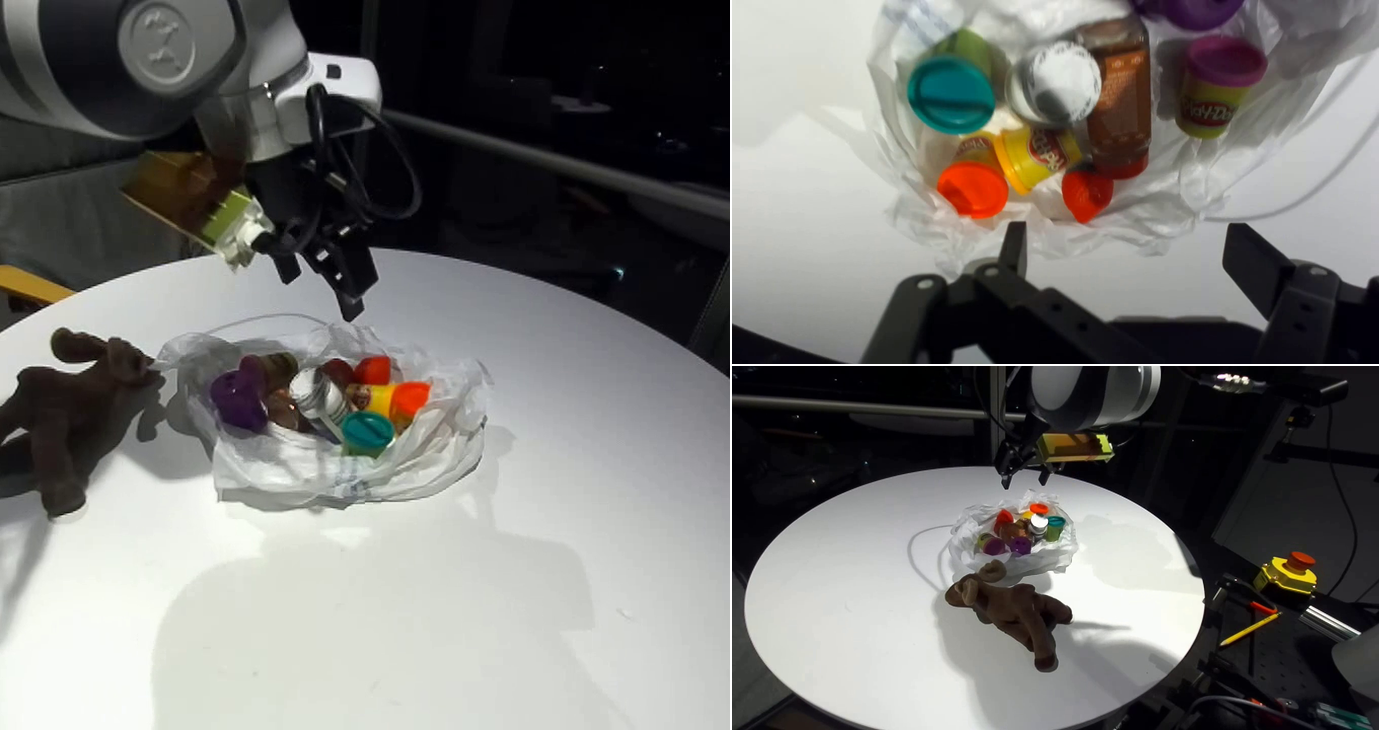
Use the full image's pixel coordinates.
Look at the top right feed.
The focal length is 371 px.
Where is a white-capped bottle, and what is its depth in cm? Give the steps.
Location: (1062, 82)
Edges: (1050, 124), (1058, 40)
Size in pixels = sqrt((1058 - 1050)^2 + (124 - 40)^2) = 84 px
True size ≈ 4.4 cm
Distance = focal length * true size / size in pixels = 371 * 4.4 / 84 = 19.4 cm
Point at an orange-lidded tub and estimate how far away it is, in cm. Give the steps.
Location: (974, 189)
Edges: (960, 142), (980, 218)
Size in pixels = sqrt((980 - 960)^2 + (218 - 142)^2) = 79 px
True size ≈ 5.8 cm
Distance = focal length * true size / size in pixels = 371 * 5.8 / 79 = 27.2 cm
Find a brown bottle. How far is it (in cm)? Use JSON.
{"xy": [1120, 107], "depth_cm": 23.2}
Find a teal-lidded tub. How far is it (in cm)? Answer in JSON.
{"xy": [951, 96], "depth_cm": 22.2}
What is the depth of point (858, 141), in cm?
30.8
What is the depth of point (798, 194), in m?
0.345
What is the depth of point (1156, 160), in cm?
31.5
